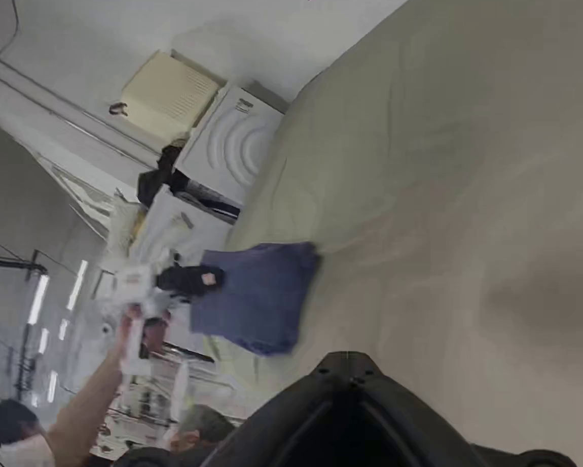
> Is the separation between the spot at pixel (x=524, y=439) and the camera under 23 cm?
Yes.
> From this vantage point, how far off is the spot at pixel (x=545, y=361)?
11.0 cm.
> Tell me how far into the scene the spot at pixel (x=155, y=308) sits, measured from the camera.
45.0 cm.
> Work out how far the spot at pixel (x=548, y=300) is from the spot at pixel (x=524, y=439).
8.7 cm.
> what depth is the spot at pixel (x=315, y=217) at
46.7 cm.
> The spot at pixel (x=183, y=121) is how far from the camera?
135.2 cm.
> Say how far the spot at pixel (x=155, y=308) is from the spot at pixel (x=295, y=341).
25.2 cm.
